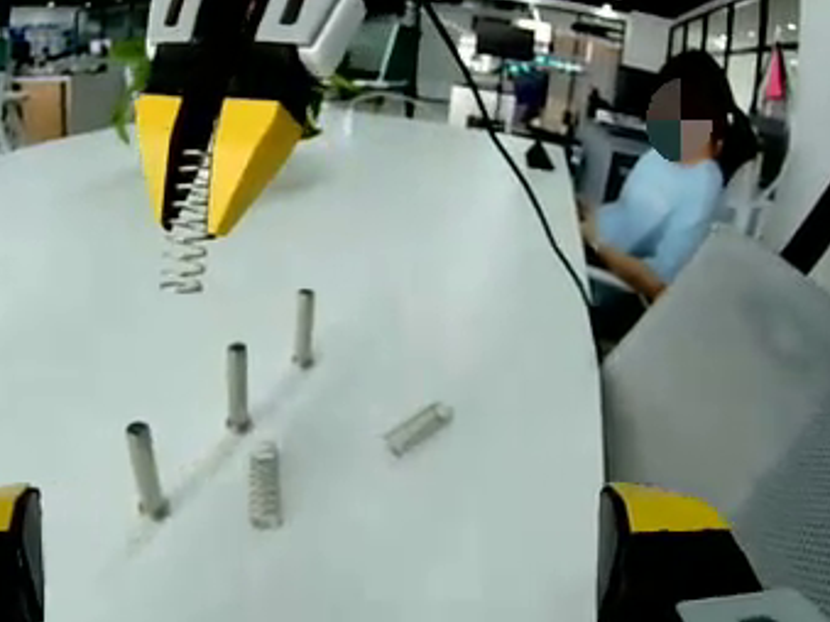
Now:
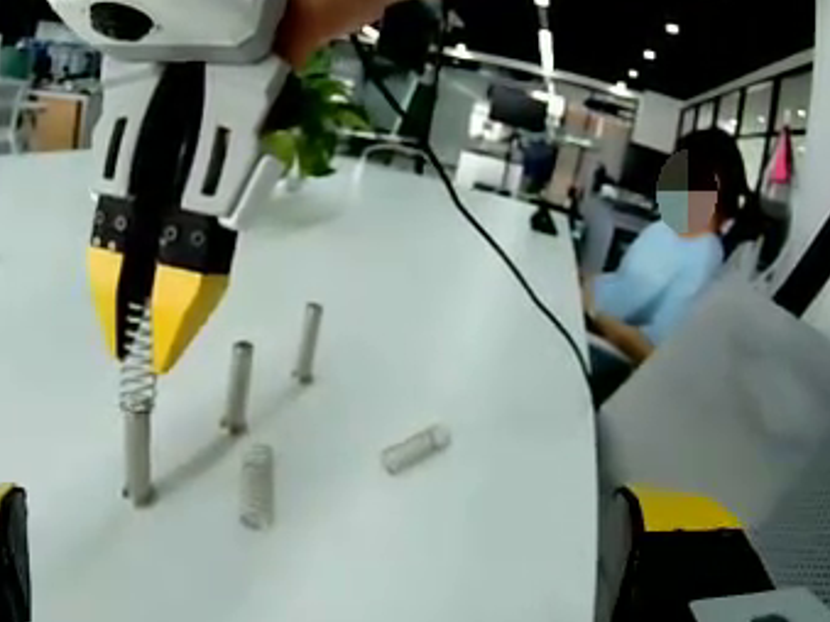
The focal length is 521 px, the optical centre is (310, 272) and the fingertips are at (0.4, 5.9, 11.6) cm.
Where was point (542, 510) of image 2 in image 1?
[547, 483]
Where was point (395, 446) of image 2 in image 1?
[398, 428]
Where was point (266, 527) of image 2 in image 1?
[275, 525]
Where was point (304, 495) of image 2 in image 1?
[312, 487]
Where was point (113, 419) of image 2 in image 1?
[119, 441]
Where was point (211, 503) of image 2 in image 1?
[221, 506]
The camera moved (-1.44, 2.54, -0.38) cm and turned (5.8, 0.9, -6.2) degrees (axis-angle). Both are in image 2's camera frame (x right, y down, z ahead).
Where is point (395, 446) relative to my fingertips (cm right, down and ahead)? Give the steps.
Match in image 1: (398, 428)
Lens distortion: small
Corrected for the turn = (398, 428) rotated by (-5.8, -0.9, 6.2) degrees = (372, 496)
Disparity in y = 496 - 446 = 50 px
Pixels from centre = 496 - 272 = 224 px
Depth = (focal length * move down - pixels from centre * move ahead) / disparity = (521 * 2.54 - 224 * (-0.38)) / 50 = (1323.34 - (-85.12)) / 50 = 1408.46 / 50 = 28.2 cm
Right of the camera ~ 4.8 cm
Down from the camera ~ 9.9 cm
Offset = (right, down, depth) - fingertips = (4.8, 9.9, 28.2) - (0.4, 5.9, 11.6) = (4.4, 4.0, 16.6) cm
Between the fingers? no
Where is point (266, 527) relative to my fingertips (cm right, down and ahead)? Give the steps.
Match in image 1: (275, 525)
Lens distortion: large, but it mostly cancels out here
Corrected for the turn = (275, 525) rotated by (-5.8, -0.9, 6.2) degrees = (233, 588)
Disparity in y = 588 - 527 = 61 px
Pixels from centre = 588 - 272 = 316 px
Depth = (focal length * move down - pixels from centre * move ahead) / disparity = (521 * 2.54 - 316 * (-0.38)) / 61 = (1323.34 - (-120.08)) / 61 = 1443.42 / 61 = 23.7 cm
Right of the camera ~ -2.2 cm
Down from the camera ~ 12.8 cm
Offset = (right, down, depth) - fingertips = (-2.2, 12.8, 23.7) - (0.4, 5.9, 11.6) = (-2.6, 6.9, 12.1) cm
Between the fingers? no
